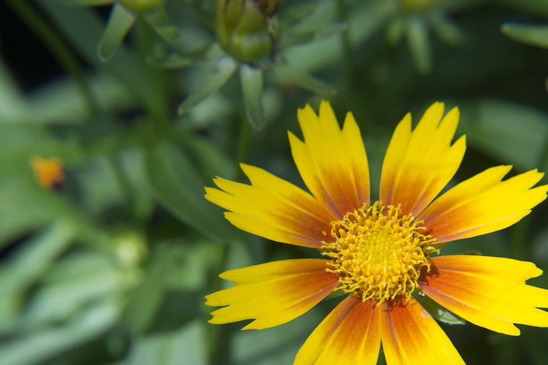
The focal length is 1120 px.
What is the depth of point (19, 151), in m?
0.184
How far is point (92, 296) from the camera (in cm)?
21.0
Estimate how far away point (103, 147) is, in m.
0.186
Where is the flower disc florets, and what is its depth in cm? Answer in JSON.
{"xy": [378, 252], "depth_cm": 15.9}
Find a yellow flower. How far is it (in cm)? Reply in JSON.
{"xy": [380, 257], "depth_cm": 15.9}
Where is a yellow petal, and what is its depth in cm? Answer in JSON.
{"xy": [489, 291], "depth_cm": 14.9}
